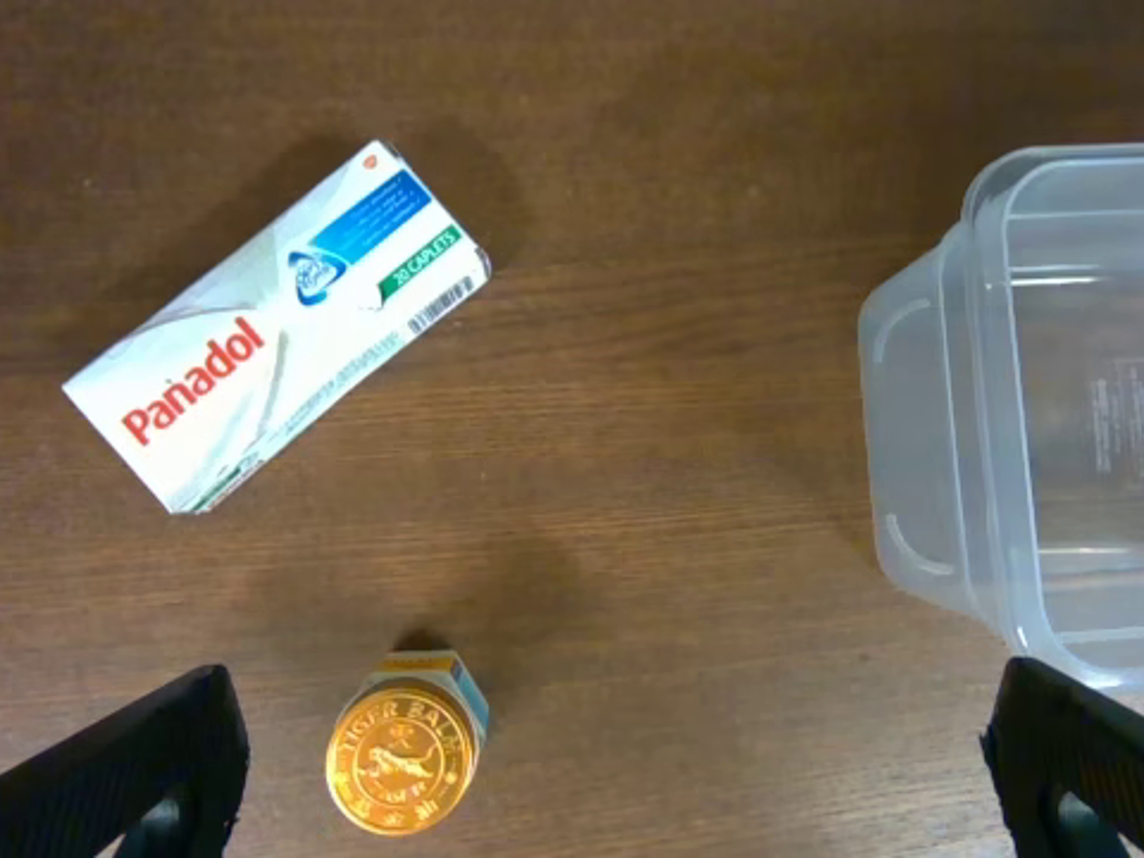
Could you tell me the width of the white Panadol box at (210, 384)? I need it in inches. Approximately 2.0 inches.
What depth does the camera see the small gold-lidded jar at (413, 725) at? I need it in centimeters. Approximately 20.4 centimeters.
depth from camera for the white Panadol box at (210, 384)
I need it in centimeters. Approximately 22.7 centimeters.
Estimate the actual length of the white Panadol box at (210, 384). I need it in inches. Approximately 4.7 inches.
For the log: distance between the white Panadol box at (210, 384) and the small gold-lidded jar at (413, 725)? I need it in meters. Approximately 0.115 meters.
